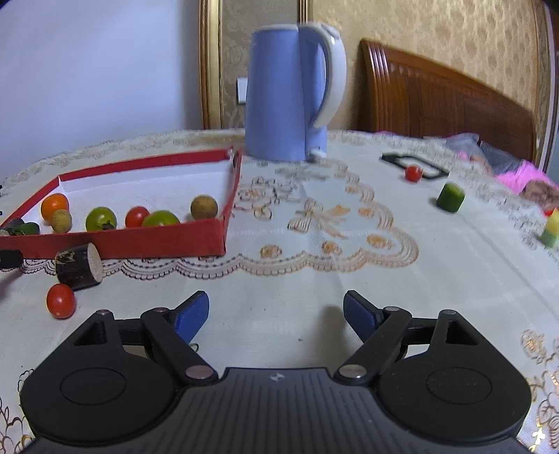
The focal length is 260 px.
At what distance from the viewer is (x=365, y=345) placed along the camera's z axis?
68 millimetres

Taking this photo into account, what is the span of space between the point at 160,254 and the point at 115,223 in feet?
0.242

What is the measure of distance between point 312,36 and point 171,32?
2.508ft

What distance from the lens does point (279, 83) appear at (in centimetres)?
35.0

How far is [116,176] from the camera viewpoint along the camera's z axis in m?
0.335

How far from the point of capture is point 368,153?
473mm

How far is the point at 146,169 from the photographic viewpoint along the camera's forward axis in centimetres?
33.9

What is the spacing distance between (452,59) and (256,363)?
5.226 ft

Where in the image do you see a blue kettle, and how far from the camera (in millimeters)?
(289,94), 357 millimeters

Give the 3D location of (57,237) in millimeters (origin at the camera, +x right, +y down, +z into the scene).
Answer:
(-203, 3, 178)

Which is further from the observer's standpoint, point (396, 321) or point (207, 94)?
point (207, 94)

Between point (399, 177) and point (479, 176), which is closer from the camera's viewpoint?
point (399, 177)

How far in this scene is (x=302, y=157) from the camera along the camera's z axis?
1.346 ft

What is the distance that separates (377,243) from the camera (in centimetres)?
22.5

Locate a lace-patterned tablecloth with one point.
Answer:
[349,279]

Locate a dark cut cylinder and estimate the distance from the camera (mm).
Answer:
(79, 267), 157 mm

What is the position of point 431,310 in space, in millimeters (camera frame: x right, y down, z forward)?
(110, 54, 157)

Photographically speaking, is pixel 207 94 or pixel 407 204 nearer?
pixel 407 204

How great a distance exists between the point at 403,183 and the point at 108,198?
41.9 cm

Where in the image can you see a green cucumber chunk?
[450, 197]

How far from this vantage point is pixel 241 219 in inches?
10.23

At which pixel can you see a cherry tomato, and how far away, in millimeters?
(60, 300), 135 millimeters
